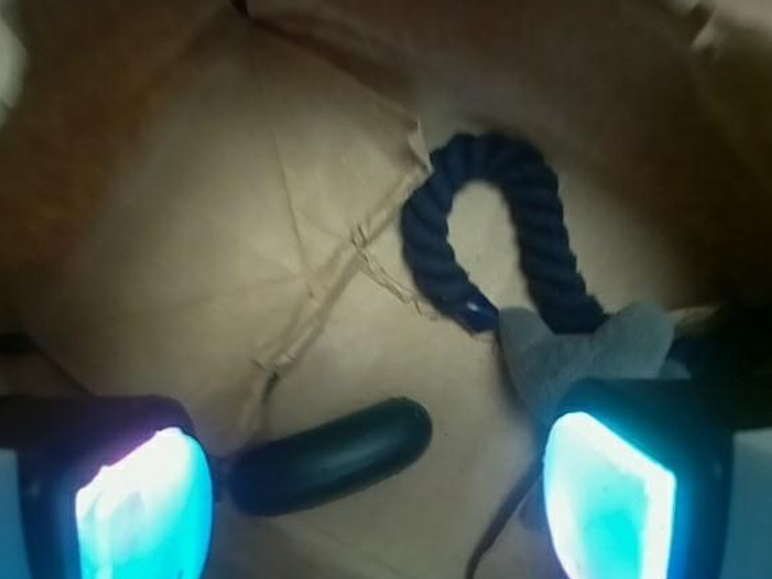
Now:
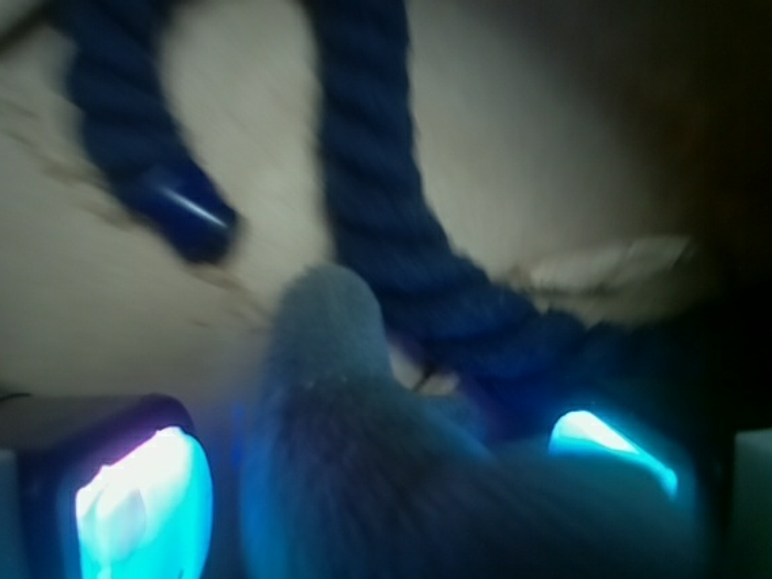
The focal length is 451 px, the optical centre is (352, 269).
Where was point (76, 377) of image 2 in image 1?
[429, 390]
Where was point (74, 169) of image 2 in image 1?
[412, 295]
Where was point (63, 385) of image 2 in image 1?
[423, 394]
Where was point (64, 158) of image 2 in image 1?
[407, 291]
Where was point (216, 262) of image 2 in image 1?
[481, 329]
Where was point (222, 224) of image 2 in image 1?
[483, 312]
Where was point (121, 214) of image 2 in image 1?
[436, 313]
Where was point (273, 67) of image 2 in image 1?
[494, 231]
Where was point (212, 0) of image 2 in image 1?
[462, 205]
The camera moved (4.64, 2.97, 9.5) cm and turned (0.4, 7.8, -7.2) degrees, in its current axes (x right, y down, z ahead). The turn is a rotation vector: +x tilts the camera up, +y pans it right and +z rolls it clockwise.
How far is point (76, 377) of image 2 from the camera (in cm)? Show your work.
In image 1: (429, 390)
Lens distortion: too large to triangulate
Estimated depth ≈ 7.3 cm
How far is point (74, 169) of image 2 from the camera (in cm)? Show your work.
In image 1: (412, 295)
Lens distortion: too large to triangulate
Estimated depth ≈ 7.6 cm
